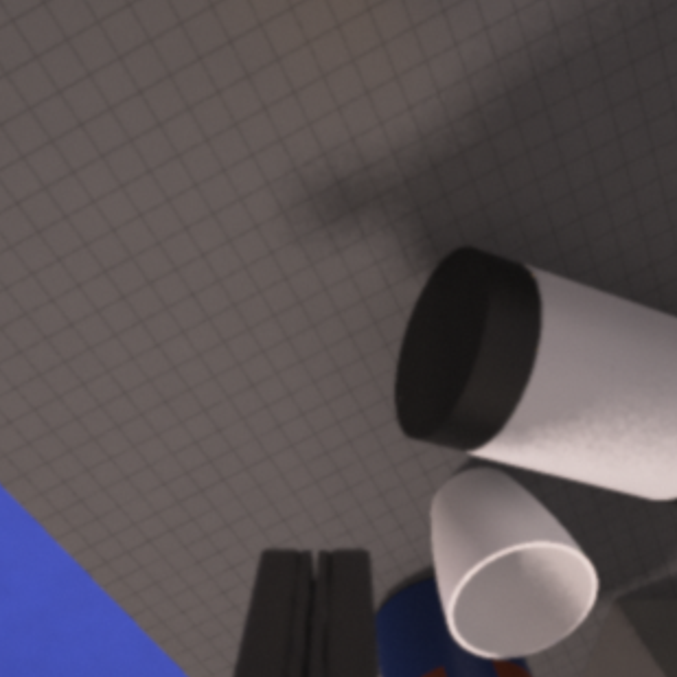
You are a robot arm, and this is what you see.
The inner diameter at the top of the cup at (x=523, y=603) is 1.7in.
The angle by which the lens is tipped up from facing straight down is 25 deg.
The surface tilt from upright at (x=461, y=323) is 0 deg.
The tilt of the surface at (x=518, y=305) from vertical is 39 deg.
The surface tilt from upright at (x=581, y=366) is 62 deg.
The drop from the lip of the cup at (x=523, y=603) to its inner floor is 1.6in.
